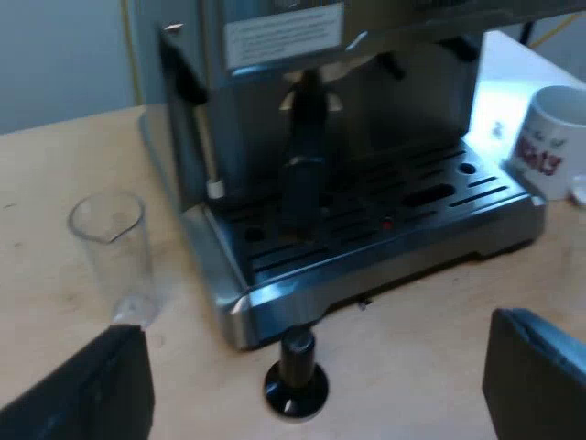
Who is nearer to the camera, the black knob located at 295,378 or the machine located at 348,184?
the black knob
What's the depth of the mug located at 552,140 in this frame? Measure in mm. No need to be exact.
551 millimeters
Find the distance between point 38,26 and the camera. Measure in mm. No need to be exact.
893 millimeters
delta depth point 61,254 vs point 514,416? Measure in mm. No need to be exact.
417 millimeters
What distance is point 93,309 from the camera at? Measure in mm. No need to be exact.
480 millimeters
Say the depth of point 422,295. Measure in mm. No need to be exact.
500 millimeters
